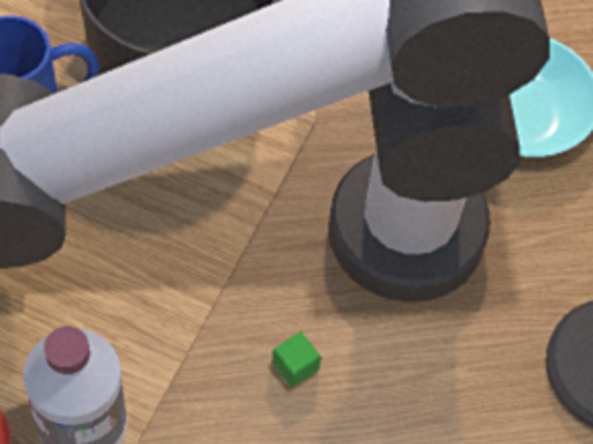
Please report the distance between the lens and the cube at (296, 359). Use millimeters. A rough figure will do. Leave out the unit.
1043
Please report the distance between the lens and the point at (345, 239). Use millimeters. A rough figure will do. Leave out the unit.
1089
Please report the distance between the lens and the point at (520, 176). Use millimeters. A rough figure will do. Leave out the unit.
1170
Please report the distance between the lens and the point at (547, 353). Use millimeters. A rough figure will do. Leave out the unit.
1076
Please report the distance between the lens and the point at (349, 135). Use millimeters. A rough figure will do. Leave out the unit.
1181
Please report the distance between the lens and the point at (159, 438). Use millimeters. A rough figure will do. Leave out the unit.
1033
